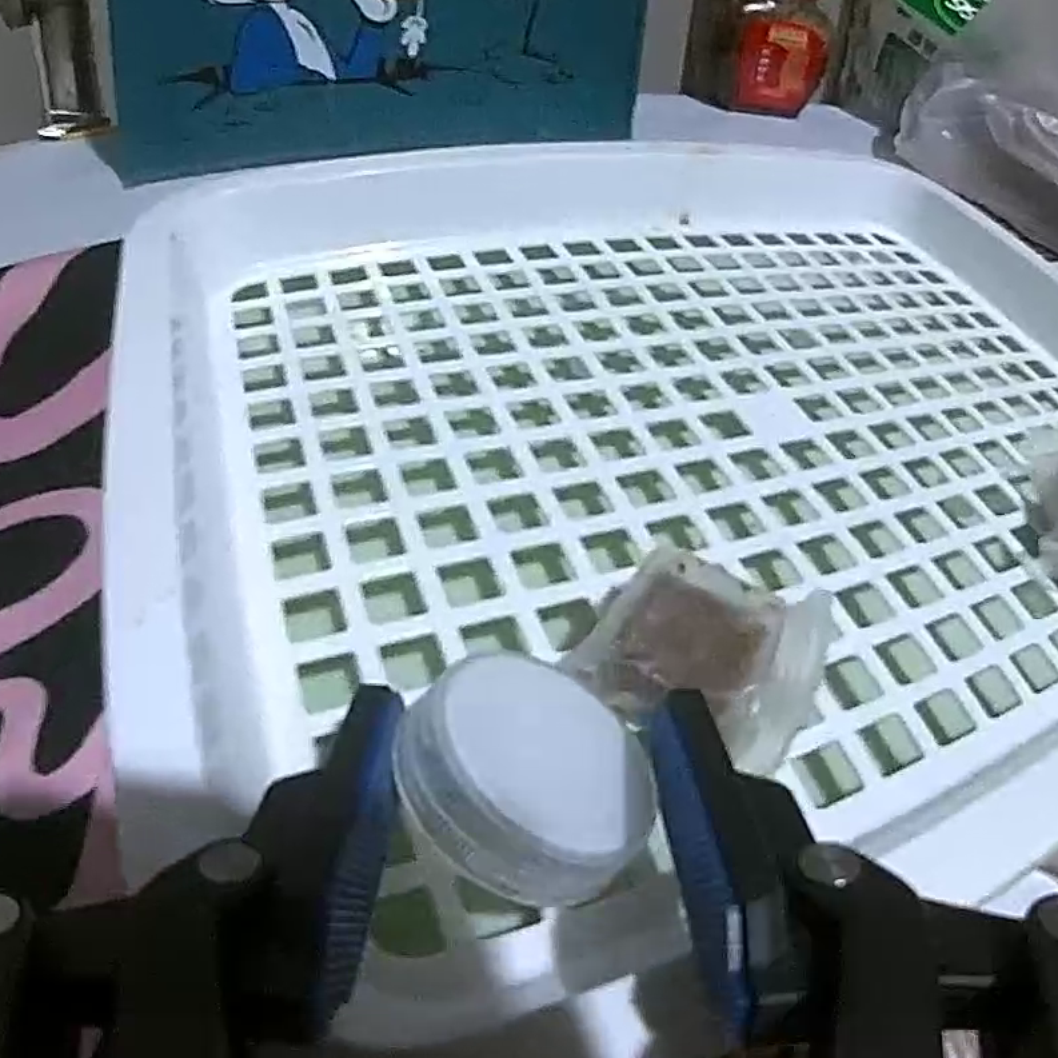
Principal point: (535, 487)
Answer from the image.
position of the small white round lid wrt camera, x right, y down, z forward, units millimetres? (1, 36, 115)
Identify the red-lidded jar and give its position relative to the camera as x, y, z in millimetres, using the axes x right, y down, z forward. (133, -271, 410)
